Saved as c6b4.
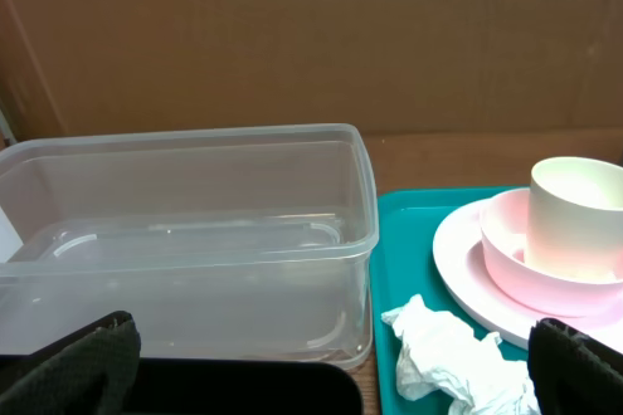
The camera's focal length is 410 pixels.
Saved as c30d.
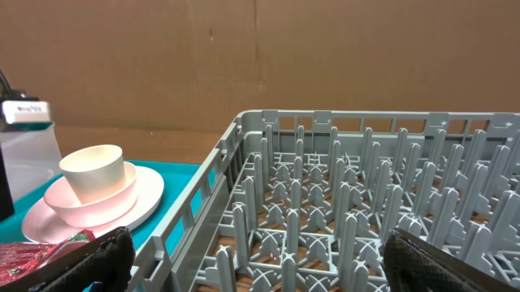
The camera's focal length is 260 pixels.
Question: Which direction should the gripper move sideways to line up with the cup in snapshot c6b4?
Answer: right

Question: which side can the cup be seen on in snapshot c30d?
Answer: left

